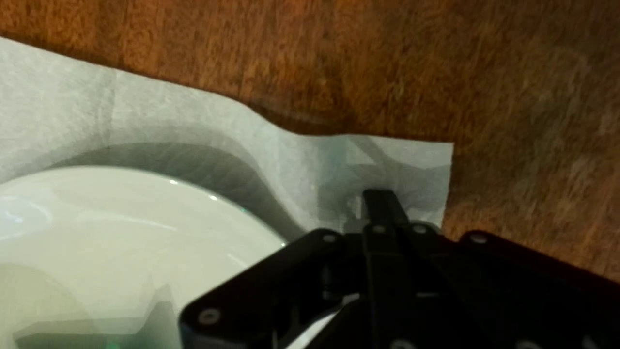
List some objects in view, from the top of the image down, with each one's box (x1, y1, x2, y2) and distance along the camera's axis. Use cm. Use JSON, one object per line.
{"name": "white paper towel", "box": [0, 39, 452, 239], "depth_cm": 16.7}
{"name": "white plate", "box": [0, 167, 284, 349], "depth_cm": 17.8}

